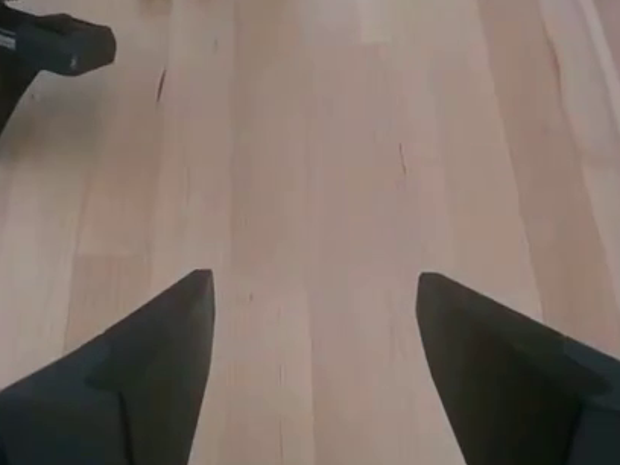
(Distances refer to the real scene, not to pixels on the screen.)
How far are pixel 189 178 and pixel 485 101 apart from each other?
0.697ft

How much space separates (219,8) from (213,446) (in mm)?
300

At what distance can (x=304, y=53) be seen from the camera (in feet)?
1.164

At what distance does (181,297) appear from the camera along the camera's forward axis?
0.091m

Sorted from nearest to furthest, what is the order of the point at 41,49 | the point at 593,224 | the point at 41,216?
the point at 41,49
the point at 41,216
the point at 593,224

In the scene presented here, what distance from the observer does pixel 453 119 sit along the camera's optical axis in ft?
1.135

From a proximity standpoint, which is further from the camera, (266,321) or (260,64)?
(260,64)

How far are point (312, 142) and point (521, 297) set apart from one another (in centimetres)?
16.1

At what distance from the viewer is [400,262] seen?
30.6 centimetres

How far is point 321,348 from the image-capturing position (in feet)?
0.930

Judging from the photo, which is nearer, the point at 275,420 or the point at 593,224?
the point at 275,420

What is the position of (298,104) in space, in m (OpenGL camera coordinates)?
(-0.008, 0.089, -0.339)

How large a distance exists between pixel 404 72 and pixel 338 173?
0.097m

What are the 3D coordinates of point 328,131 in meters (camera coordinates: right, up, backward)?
(0.012, 0.068, -0.334)

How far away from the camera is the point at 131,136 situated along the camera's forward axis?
12.57 inches

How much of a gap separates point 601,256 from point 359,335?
0.532ft

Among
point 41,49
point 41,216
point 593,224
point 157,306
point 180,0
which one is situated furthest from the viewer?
point 180,0

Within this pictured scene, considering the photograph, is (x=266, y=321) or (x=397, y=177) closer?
(x=266, y=321)

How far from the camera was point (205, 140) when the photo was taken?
0.323 m

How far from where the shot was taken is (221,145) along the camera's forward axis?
0.323 metres

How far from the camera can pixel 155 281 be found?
287 mm

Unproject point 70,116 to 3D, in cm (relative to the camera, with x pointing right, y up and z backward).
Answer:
(-16.2, 7.9, -32.0)

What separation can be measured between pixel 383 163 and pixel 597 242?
142 millimetres
